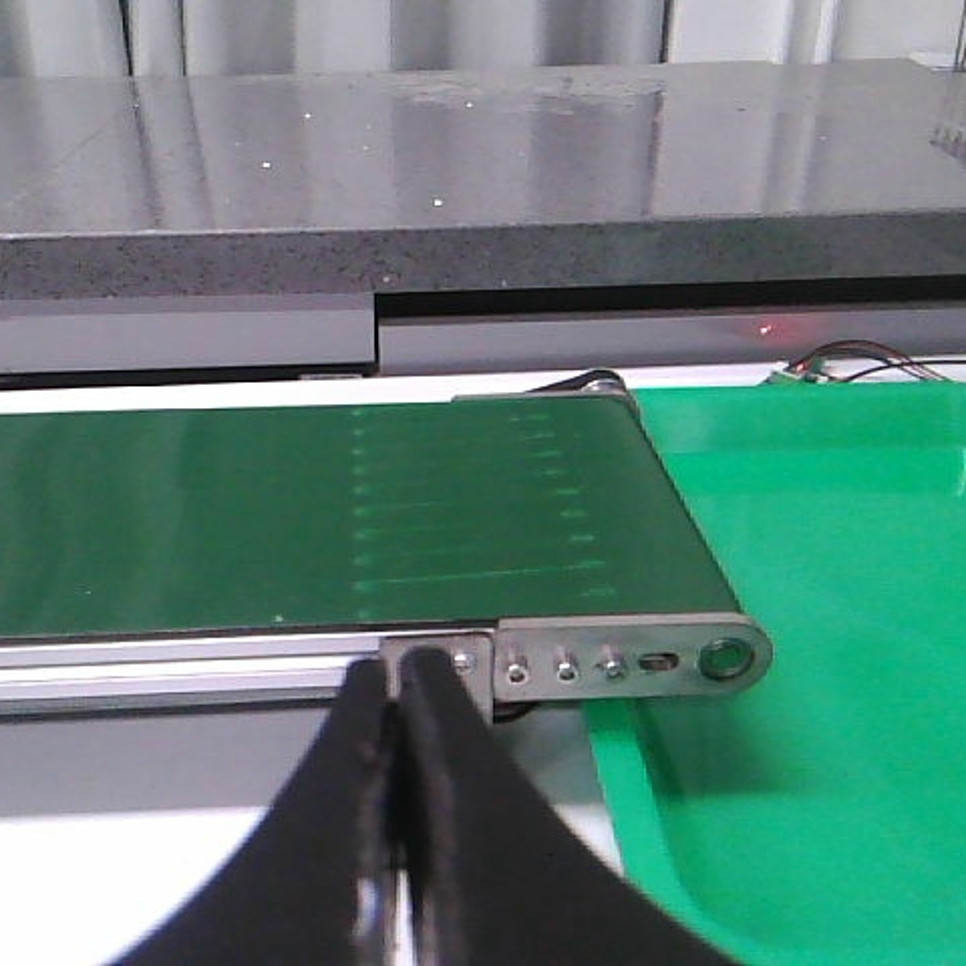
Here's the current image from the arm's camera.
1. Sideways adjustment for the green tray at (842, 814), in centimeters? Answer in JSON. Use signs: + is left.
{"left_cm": -13.5}
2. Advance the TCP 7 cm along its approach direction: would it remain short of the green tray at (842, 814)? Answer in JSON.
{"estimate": true}
